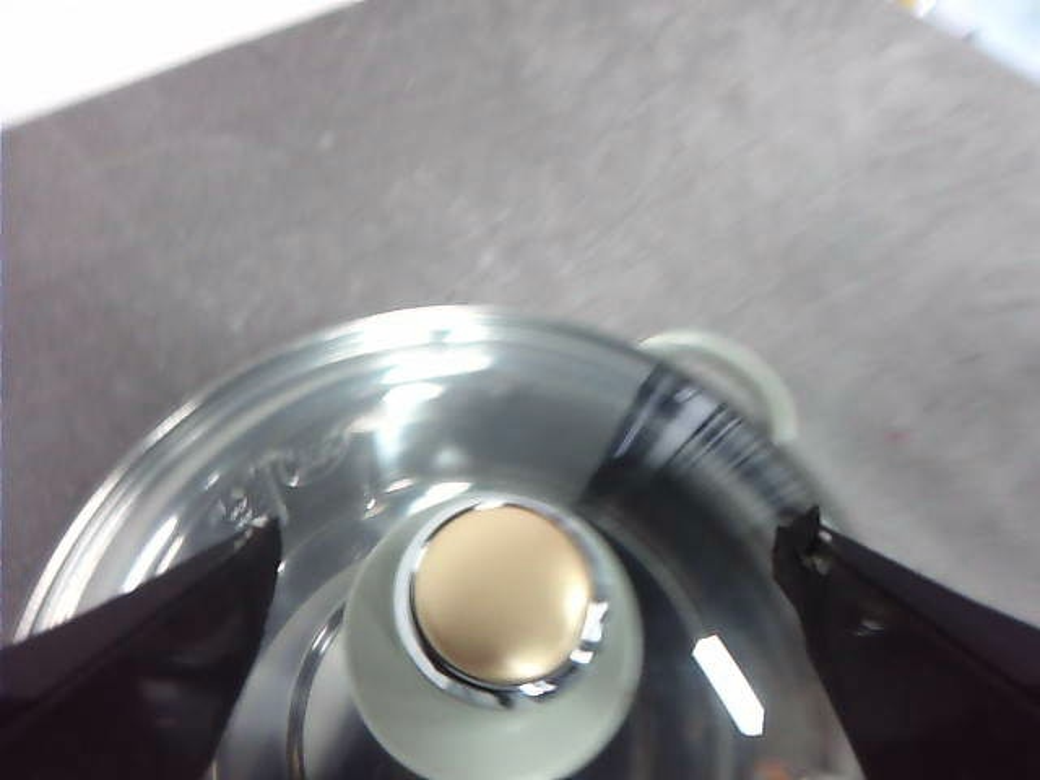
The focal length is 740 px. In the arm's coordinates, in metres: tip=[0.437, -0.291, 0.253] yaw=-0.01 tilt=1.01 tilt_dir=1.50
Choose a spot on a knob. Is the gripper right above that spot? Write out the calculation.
Knob: at (499, 598)
Spot straight below the gripper: (517, 609)
Gap right in the picture ≈ -0.004 m
Gap up in the picture ≈ 0.002 m
Picture right, in the arm's axes = (cos(yaw), sin(yaw)) = (cos(-0.01), sin(-0.01)) = (1.000, -0.010)
Picture up, in the arm's axes = (-sin(yaw), cos(yaw)) = (0.010, 1.000)
Move = gap right * picture right + gap up * picture up = -0.004 * (1.000, -0.010) + 0.002 * (0.010, 1.000) = (-0.004, 0.002) m
Goal = tip + move = (0.437, -0.291) + (-0.004, 0.002) = (0.433, -0.289) m
Distance to move = sqrt((-0.004)^2 + 0.002^2) = 0.004 m
Lined up (within 0.02 m)? 0.004 < 0.02, so yes
